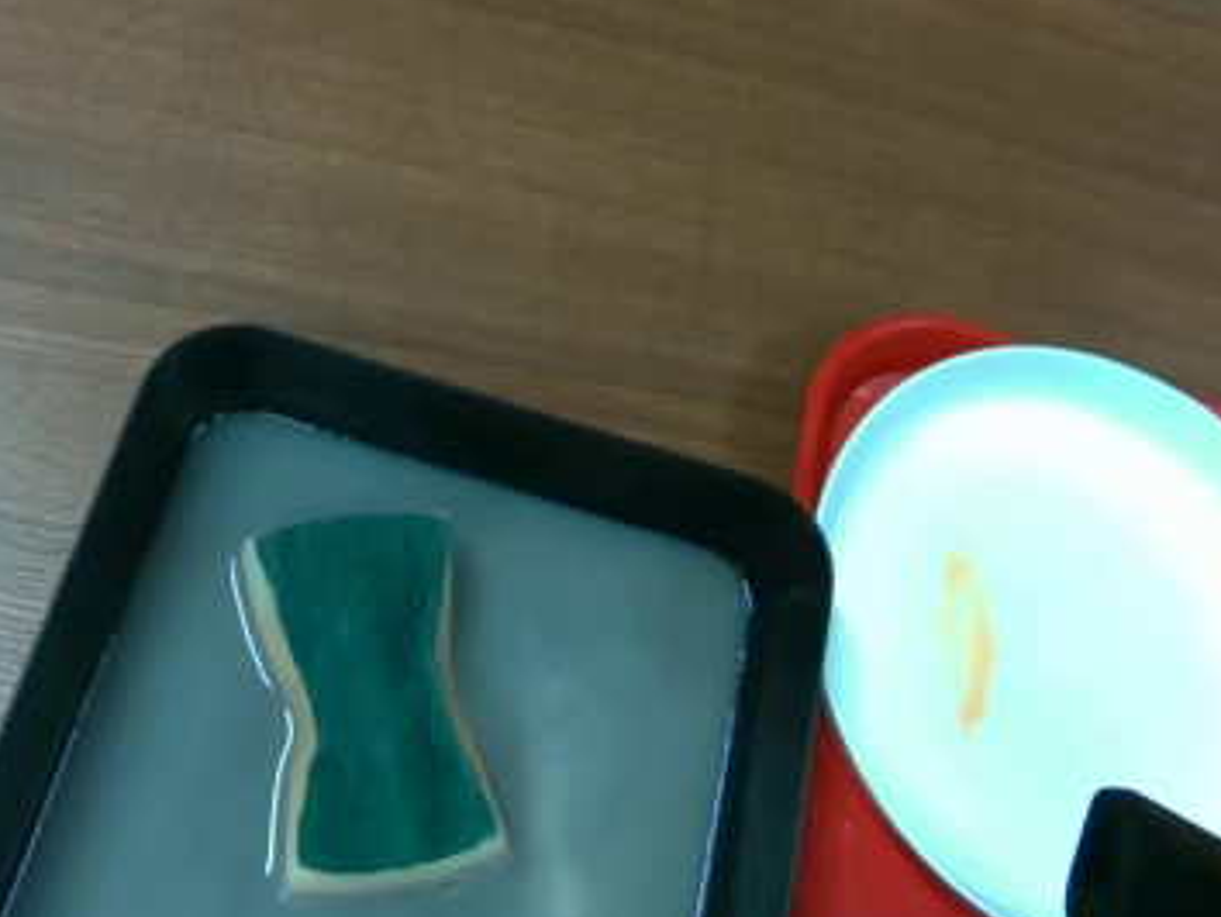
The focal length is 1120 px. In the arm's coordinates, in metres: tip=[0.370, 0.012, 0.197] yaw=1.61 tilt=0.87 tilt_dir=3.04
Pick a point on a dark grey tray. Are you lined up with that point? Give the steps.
Dark grey tray: pixel (788, 732)
Going straight down, the gripper lands at: (369, 905)
Error right in the picture ≈ 0.105 m
Error up in the picture ≈ 0.043 m
Picture right, in the arm's axes = (cos(yaw), sin(yaw)) = (cos(1.61), sin(1.61)) = (-0.039, 0.999)
Picture up, in the arm's axes = (-sin(yaw), cos(yaw)) = (-0.999, -0.039)
Move = error right × picture right + error up × picture up = 0.105 × (-0.039, 0.999) + 0.043 × (-0.999, -0.039) = (-0.047, 0.103) m
Goal = tip + move = (0.370, 0.012) + (-0.047, 0.103) = (0.323, 0.115) m
Length of the move = √((-0.047)² + 0.103²) = 0.113 m
Lined up (within 0.02 m)? 0.113 ≥ 0.02, so no
